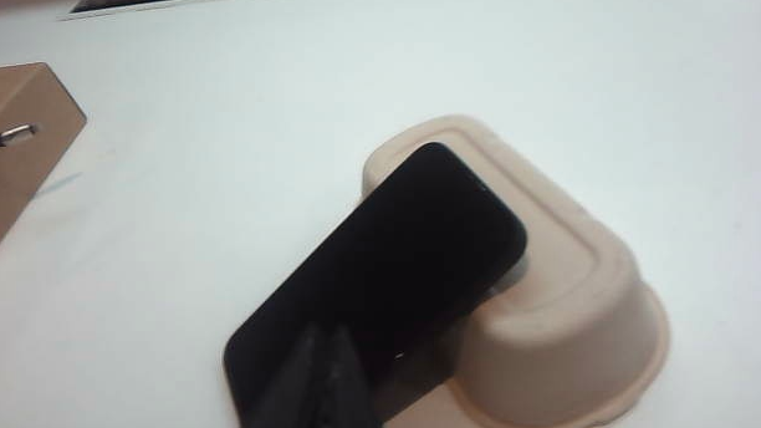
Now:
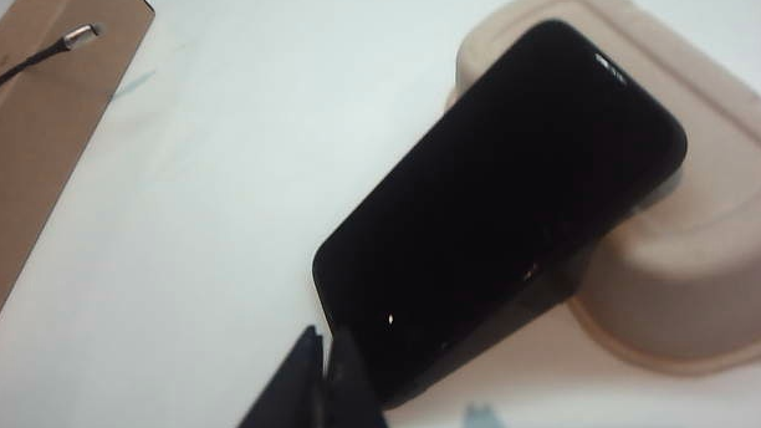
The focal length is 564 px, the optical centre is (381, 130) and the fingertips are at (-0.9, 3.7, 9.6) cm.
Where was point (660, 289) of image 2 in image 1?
[513, 356]
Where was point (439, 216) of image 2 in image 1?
[342, 299]
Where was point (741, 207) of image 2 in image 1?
[569, 291]
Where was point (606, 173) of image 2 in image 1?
[471, 260]
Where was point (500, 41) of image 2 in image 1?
[397, 157]
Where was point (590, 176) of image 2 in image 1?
[459, 262]
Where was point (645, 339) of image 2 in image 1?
[505, 408]
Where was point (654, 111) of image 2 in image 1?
[503, 211]
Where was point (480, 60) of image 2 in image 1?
[381, 171]
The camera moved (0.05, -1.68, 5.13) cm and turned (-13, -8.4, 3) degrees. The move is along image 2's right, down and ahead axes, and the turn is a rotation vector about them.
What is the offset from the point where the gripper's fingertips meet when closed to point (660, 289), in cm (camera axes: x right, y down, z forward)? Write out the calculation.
In image 1: (513, 356)
Lens distortion: small
Corrected for the turn = (513, 356) rotated by (13, 8.4, -3) degrees = (601, 215)
Parallax in y = 215 - 289 = -74 px
Pixels from centre = 215 - 130 = 85 px
Depth = (focal length * move down - pixels from centre * move ahead) / parallax = (564 * (-1.68) - 85 * 5.13) / (-74) = (-947.52 - 436.05) / (-74) = -1383.57 / (-74) = 18.7 cm
Right of the camera = (x - centre x) * depth / focal length = (660 - 381) * 18.7 / 564 = 9.3 cm
Down from the camera = (y - centre y) * depth / focal length = (289 - 130) * 18.7 / 564 = 5.3 cm
Offset = (right, down, depth) - fingertips = (9.3, 5.3, 18.7) - (-0.9, 3.7, 9.6) = (10.2, 1.6, 9.1) cm
Between the fingers? no
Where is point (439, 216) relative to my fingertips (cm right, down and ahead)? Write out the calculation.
In image 1: (342, 299)
Lens distortion: small
Corrected for the turn = (342, 299) rotated by (13, 8.4, -3) degrees = (430, 166)
Parallax in y = 166 - 216 = -50 px
Pixels from centre = 166 - 130 = 36 px
Depth = (focal length * move down - pixels from centre * move ahead) / parallax = (564 * (-1.68) - 36 * 5.13) / (-50) = (-947.52 - 184.68) / (-50) = -1132.2 / (-50) = 22.6 cm
Right of the camera = (x - centre x) * depth / focal length = (439 - 381) * 22.6 / 564 = 2.3 cm
Down from the camera = (y - centre y) * depth / focal length = (216 - 130) * 22.6 / 564 = 3.4 cm
Offset = (right, down, depth) - fingertips = (2.3, 3.4, 22.6) - (-0.9, 3.7, 9.6) = (3.2, -0.3, 13.0) cm
Between the fingers? no
